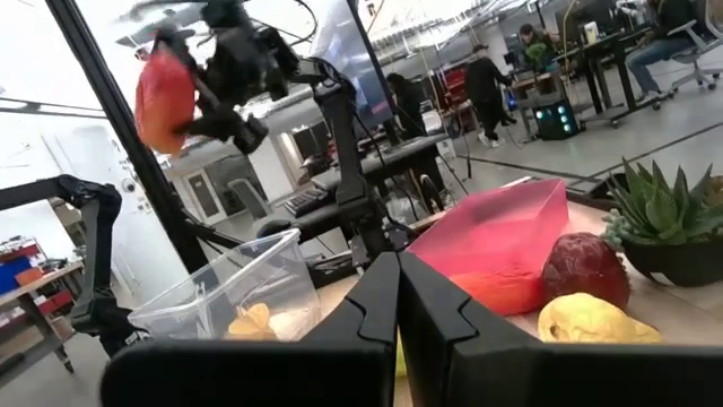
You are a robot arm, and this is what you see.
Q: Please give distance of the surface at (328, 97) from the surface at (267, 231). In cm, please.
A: about 54.4 centimeters
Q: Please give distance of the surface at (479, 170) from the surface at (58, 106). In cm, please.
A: about 456.3 centimeters
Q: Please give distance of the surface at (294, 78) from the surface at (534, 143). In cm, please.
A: about 510.6 centimeters
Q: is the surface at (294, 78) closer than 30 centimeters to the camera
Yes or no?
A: no
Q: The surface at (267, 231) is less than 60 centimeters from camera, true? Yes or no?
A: no
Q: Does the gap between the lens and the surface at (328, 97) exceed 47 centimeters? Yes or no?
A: yes
